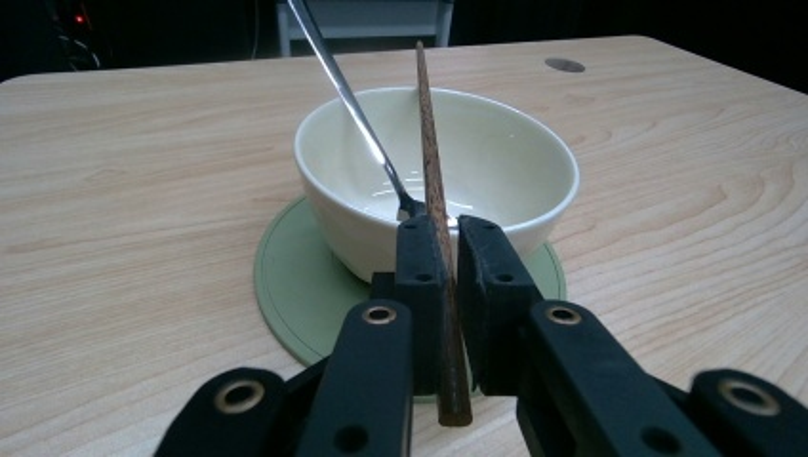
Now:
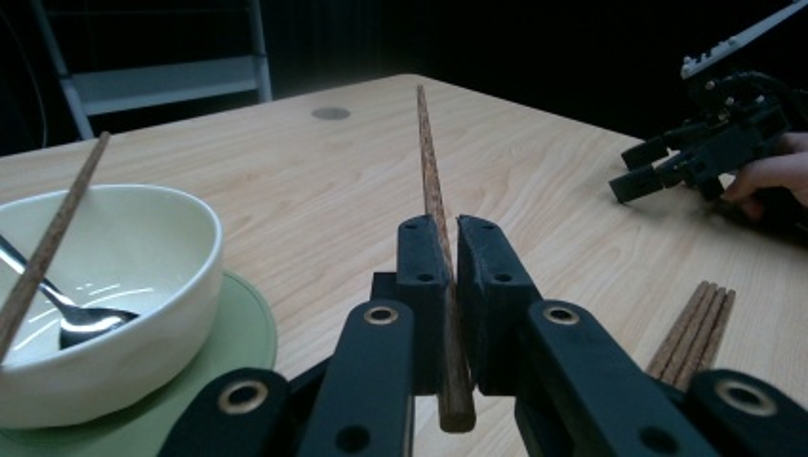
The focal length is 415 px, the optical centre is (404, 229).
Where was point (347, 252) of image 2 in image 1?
[616, 210]
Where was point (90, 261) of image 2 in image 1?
[407, 159]
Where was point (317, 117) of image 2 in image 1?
[550, 66]
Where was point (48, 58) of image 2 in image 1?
out of view
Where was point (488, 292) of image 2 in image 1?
on the gripper
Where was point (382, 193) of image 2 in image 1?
[639, 157]
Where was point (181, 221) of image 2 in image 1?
[505, 138]
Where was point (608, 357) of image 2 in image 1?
on the gripper
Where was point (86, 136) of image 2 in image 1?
[285, 55]
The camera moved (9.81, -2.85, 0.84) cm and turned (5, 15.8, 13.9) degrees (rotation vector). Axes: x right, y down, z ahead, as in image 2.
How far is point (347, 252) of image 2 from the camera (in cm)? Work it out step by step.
In image 1: (616, 210)
Lens distortion: small
Corrected for the turn = (616, 210) rotated by (-5, -15.8, -13.9) degrees = (482, 214)
Shift in x = 482 - 347 = 135 px
Pixels from centre = 482 - 404 = 78 px
Depth = (focal length × move right - pixels from centre × move ahead) / shift = (415 × 9.81 - 78 × 0.84) / 135 = (4071.15 - 65.52) / 135 = 4005.63 / 135 = 29.7 cm
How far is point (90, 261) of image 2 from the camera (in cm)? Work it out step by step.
In image 1: (407, 159)
Lens distortion: small
Corrected for the turn = (407, 159) rotated by (-5, -15.8, -13.9) degrees = (278, 209)
Shift in x = 278 - 90 = 188 px
Pixels from centre = 278 - 404 = -126 px
Depth = (focal length × move right - pixels from centre × move ahead) / shift = (415 × 9.81 - (-126) × 0.84) / 188 = (4071.15 - (-105.84)) / 188 = 4176.99 / 188 = 22.2 cm
